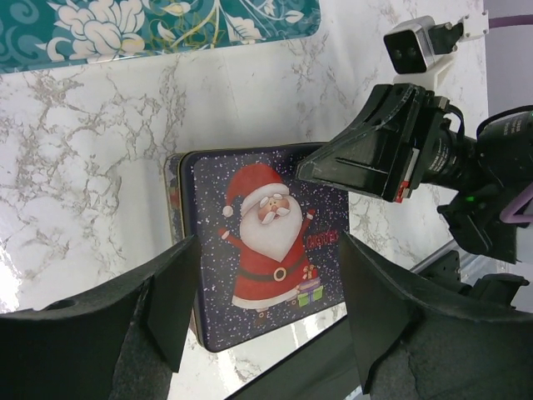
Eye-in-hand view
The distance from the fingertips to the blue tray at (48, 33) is 0.23 m.
